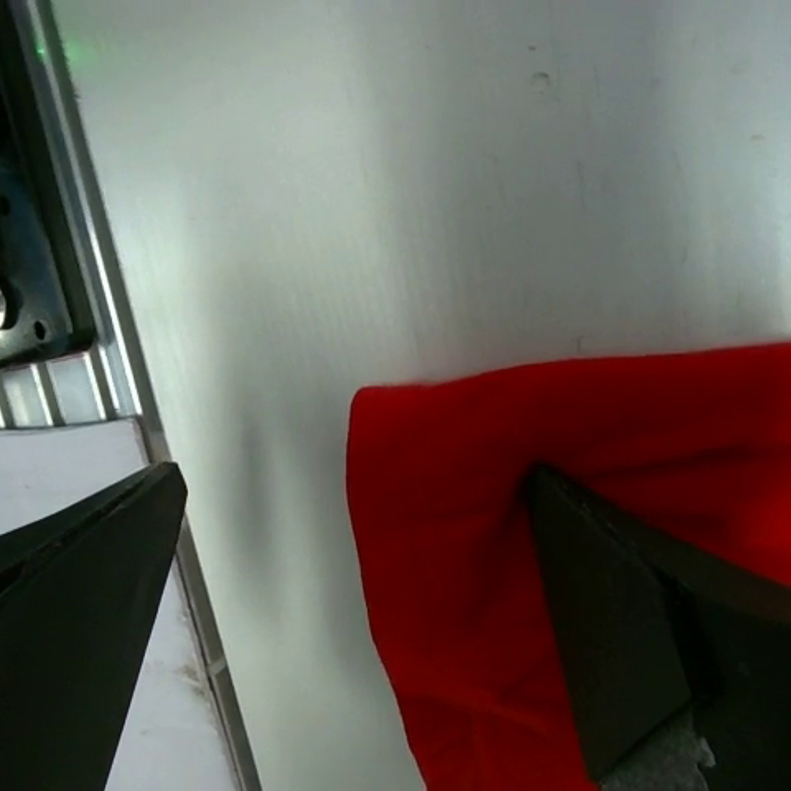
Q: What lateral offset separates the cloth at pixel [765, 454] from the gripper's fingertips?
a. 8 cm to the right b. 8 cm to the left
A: a
